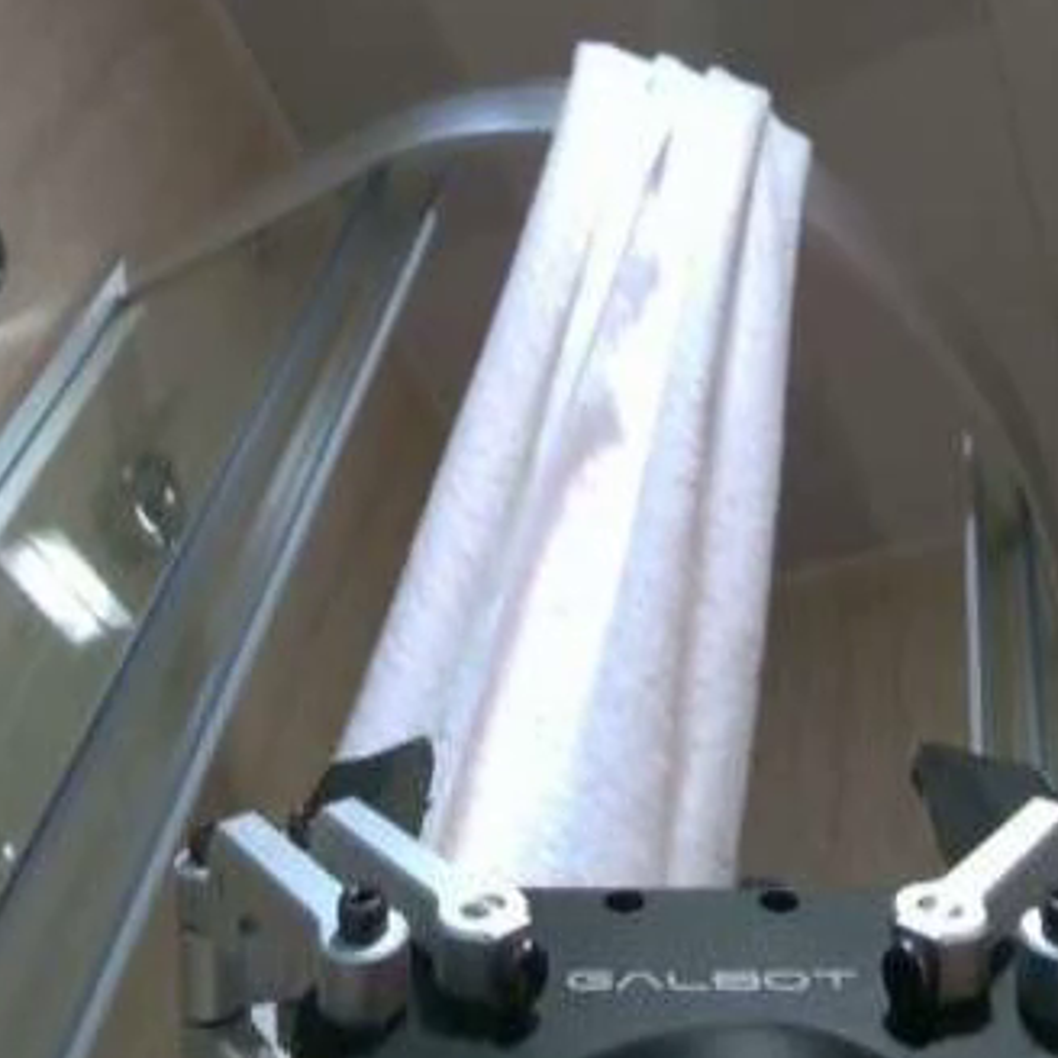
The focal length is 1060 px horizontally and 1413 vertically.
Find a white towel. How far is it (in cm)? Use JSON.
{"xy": [598, 540], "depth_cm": 54.4}
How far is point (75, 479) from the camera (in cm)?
103.3
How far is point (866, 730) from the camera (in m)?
1.45
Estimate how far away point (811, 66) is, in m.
1.22
